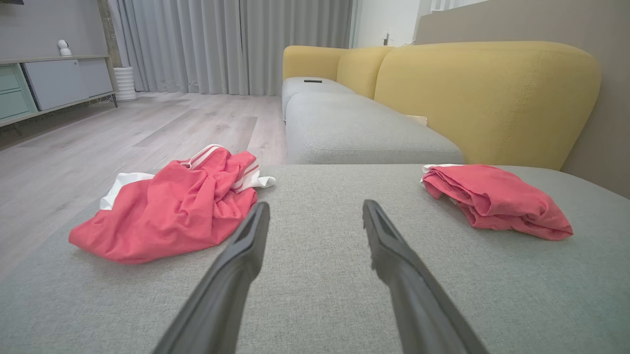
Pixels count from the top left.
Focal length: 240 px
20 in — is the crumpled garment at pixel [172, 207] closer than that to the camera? Yes.
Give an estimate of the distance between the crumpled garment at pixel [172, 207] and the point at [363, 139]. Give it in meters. 0.613 m.
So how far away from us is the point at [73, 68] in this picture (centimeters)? 185.5 cm.
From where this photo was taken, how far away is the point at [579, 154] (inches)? 29.5 in.
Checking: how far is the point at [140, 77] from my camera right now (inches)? 129.4 in.
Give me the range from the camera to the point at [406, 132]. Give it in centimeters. 83.7 cm.
